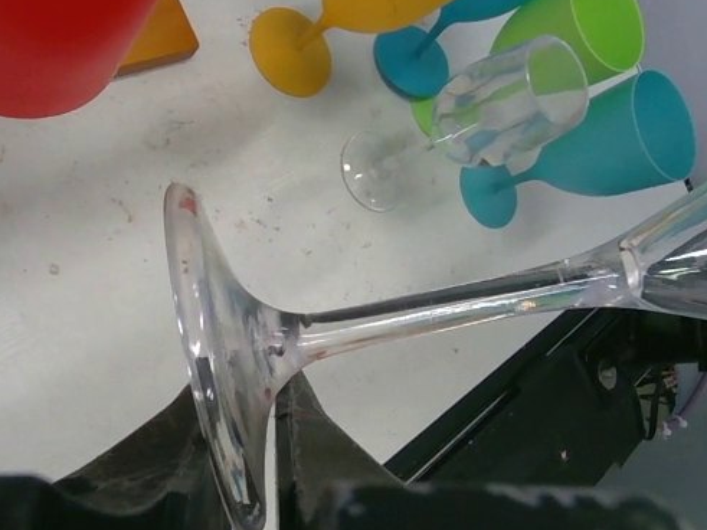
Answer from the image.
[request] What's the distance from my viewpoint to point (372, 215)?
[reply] It's about 52.6 cm away.
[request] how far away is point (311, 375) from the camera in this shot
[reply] Roughly 46.2 cm.
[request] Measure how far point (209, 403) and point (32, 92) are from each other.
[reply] 14.0 cm or so.
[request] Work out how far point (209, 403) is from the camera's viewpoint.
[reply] Close to 10.0 cm.
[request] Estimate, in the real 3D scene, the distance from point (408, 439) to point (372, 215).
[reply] Best guess: 18.6 cm.
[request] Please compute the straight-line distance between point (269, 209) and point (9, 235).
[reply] My estimate is 18.4 cm.
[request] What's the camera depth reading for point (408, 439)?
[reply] Maybe 50.5 cm.
